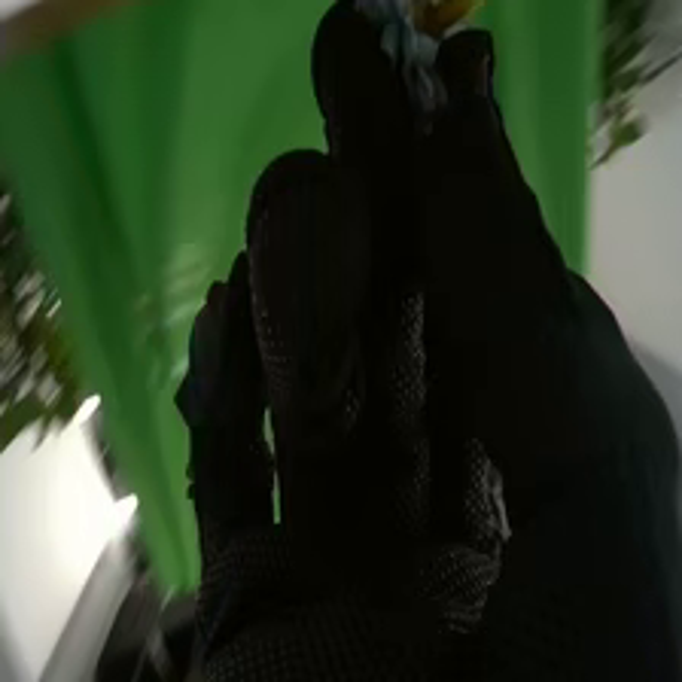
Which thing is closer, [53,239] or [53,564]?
[53,239]

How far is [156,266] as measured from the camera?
118.3cm

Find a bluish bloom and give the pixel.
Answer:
(409, 38)

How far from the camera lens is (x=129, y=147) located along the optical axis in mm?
1109

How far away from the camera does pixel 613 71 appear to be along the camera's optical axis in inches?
85.10

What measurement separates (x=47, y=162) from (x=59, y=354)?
1.548m

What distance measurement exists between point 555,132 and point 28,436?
318.2 cm

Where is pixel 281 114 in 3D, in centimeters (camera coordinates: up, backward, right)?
(43.1, -117.2, -21.4)

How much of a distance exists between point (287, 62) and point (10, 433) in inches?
87.33

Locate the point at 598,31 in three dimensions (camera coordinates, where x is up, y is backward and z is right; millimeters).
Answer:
(571, -1128, 841)

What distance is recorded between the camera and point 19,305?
202.6 cm

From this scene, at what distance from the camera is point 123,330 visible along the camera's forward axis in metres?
1.199

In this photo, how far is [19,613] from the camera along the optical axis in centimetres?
217.8

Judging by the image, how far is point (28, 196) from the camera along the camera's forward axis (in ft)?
3.530

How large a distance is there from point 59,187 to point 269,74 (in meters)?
0.700

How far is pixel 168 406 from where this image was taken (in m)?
1.274

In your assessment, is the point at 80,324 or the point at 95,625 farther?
the point at 95,625
